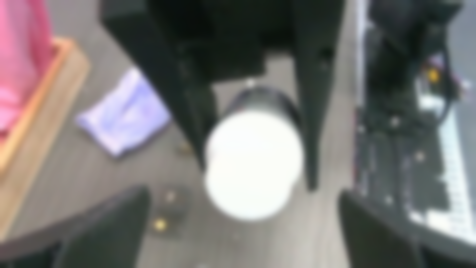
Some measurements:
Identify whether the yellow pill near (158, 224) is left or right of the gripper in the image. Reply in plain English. The yellow pill near (158, 224)? left.
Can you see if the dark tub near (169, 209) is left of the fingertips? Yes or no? yes
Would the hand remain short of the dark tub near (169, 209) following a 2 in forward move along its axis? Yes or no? yes
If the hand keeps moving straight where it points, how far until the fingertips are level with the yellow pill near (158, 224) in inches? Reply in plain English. Roughly 4 in.
